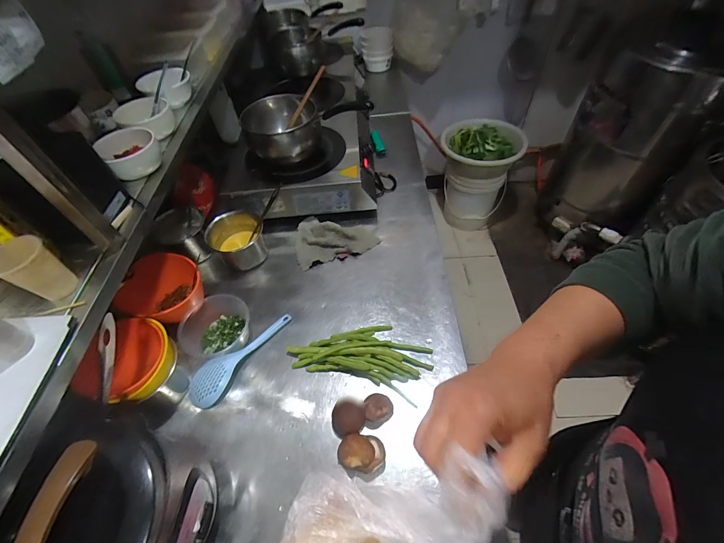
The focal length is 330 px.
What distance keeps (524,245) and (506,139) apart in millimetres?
554

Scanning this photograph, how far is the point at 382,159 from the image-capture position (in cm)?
107.2

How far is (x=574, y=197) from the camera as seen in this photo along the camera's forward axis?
1548 mm

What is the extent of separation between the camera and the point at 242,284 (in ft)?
2.696

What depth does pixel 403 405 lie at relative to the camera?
599 millimetres

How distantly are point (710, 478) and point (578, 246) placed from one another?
168.7cm

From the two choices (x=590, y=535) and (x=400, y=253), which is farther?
(x=400, y=253)

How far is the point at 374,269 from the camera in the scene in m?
0.804

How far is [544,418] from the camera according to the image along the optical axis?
0.244m

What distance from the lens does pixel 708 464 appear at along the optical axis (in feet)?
0.631

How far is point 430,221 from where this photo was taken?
2.951ft

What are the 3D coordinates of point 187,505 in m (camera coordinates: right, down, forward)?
(-0.236, 0.316, 0.442)

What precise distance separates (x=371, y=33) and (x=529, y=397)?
1.523m

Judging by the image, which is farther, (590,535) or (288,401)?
(288,401)

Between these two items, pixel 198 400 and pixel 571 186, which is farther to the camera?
pixel 571 186

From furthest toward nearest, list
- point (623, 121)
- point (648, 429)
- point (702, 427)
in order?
point (623, 121) > point (648, 429) > point (702, 427)

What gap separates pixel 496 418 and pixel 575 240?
169.3cm

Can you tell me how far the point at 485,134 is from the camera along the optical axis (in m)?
1.668

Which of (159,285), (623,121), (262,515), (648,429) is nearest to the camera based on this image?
(648,429)

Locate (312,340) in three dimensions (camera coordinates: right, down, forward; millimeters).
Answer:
(-106, 147, 696)

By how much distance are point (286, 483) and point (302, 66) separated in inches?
49.76

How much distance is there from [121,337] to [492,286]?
157.3 centimetres

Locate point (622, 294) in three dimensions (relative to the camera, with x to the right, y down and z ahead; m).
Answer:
(0.276, 0.024, 0.348)
